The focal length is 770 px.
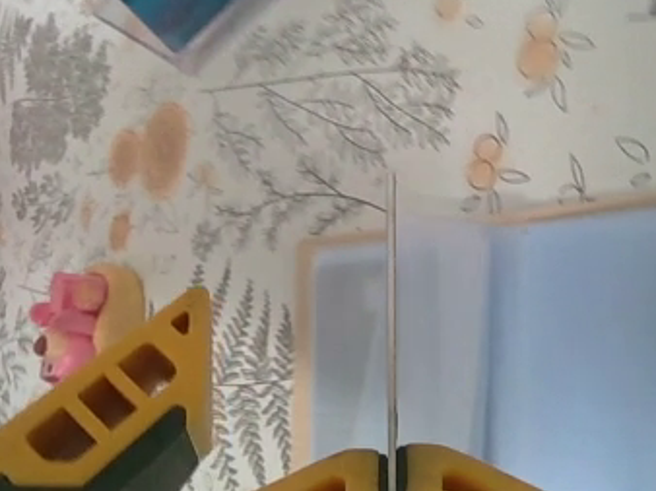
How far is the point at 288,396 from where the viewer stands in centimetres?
28.6

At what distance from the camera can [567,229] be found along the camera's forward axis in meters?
0.199

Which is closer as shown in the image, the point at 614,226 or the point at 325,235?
the point at 614,226

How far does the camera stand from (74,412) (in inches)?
6.24

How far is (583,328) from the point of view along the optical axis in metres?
0.191

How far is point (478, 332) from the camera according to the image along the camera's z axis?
214 millimetres

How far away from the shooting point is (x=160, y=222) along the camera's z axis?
1.218ft

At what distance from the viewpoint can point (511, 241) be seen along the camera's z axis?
213 millimetres

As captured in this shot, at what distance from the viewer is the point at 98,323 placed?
0.363 metres

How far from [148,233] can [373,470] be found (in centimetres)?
31.0

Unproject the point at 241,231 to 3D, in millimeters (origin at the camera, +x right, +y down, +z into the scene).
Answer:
(-35, -6, 318)

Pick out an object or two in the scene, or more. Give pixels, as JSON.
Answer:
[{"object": "thin credit card", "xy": [391, 309]}]

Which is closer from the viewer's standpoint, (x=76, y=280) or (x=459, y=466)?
(x=459, y=466)

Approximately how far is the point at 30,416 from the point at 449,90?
0.149 m

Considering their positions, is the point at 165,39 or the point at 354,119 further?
the point at 165,39

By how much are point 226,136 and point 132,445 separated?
196mm

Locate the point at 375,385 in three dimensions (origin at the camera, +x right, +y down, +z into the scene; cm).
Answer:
(1.5, 4.4, 24.2)

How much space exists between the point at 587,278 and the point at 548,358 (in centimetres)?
2.3
